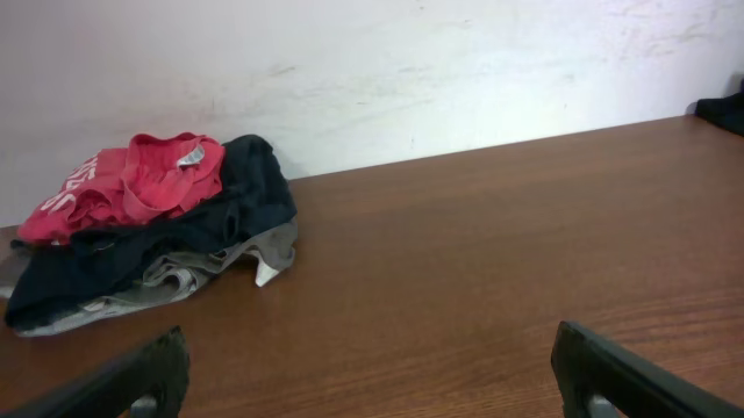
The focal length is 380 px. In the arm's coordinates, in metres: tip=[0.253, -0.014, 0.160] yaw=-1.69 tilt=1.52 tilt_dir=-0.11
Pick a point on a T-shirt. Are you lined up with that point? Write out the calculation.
T-shirt: at (128, 185)
Going straight down, the gripper lands: below the image
Error right in the image ≈ -0.272 m
Error up in the image ≈ 0.295 m
Image right, in the arm's axes = (cos(yaw), sin(yaw)) = (cos(-1.69), sin(-1.69)) = (-0.119, -0.993)
Image up, in the arm's axes = (-sin(yaw), cos(yaw)) = (0.993, -0.119)
Move = error right × image right + error up × image up = -0.272 × (-0.119, -0.993) + 0.295 × (0.993, -0.119) = (0.325, 0.235) m
Goal = tip + move = (0.253, -0.014) + (0.325, 0.235) = (0.578, 0.221) m
Distance to move = √(0.325² + 0.235²) = 0.401 m
Lined up (within 0.02 m)? 0.401 ≥ 0.02, so no
